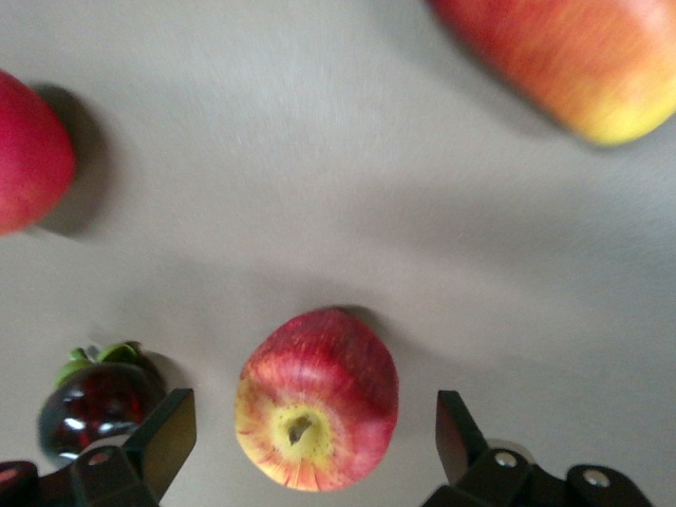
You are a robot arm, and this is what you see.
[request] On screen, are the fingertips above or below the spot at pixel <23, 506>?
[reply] above
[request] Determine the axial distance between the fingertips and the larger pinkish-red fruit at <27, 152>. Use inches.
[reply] around 0.8 in
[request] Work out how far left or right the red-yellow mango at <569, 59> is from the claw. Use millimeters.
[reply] 84 mm to the right
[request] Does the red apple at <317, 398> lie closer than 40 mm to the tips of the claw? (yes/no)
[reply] yes
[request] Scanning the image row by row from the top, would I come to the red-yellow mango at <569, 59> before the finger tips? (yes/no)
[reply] yes
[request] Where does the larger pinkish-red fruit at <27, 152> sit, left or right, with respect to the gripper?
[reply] left
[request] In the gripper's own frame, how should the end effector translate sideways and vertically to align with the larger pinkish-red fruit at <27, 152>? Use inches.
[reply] 4.9 in to the left / 4.2 in up
